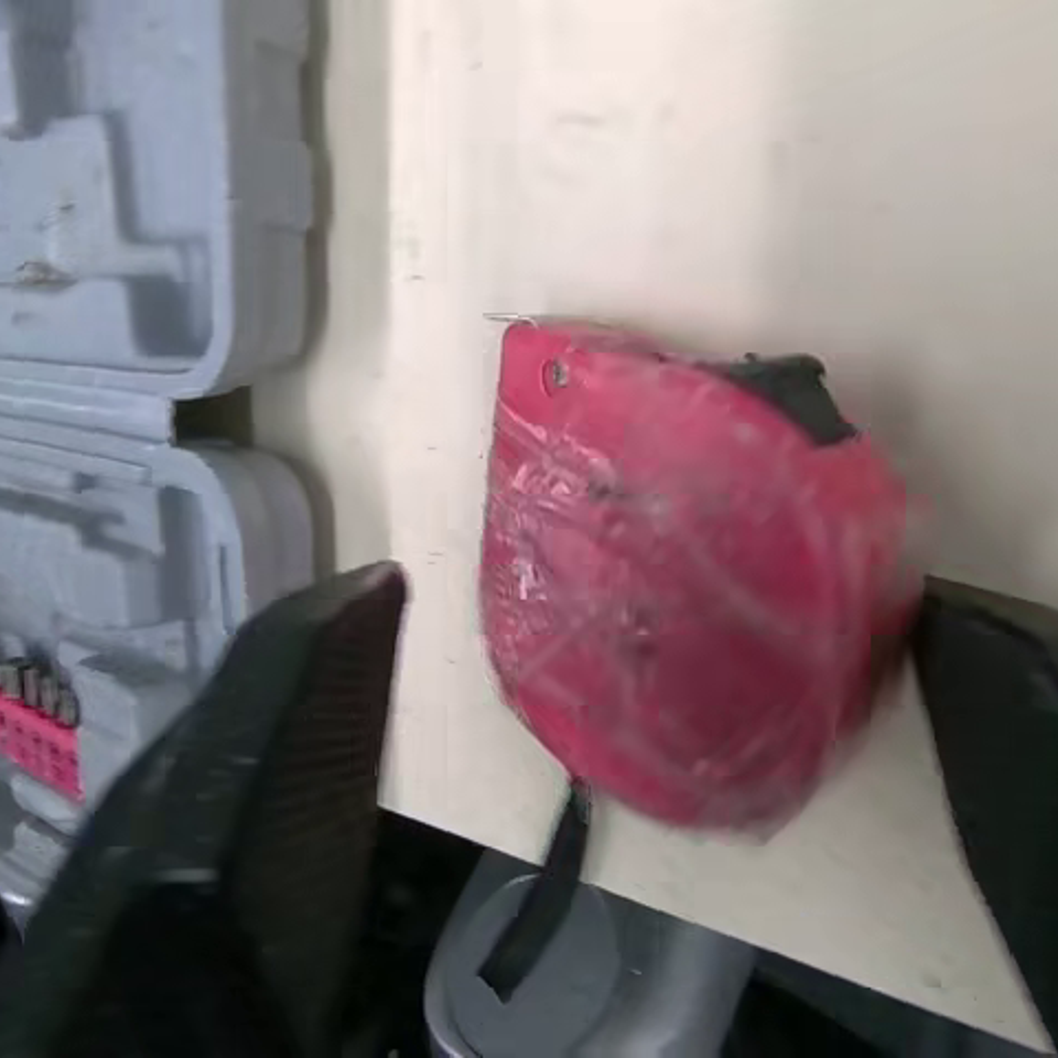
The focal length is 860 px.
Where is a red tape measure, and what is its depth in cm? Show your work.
Pixel: (686, 576)
Edge pixels: (672, 826), (721, 359)
Apparent size = √((721 − 672)² + (826 − 359)²) = 470 px
Real size ≈ 5.0 cm
Distance = focal length × real size ÷ apparent size = 860 × 5.0 ÷ 470 = 9.1 cm
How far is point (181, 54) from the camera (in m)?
0.15
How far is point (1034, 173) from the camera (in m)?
0.09
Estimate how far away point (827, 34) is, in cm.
10.1
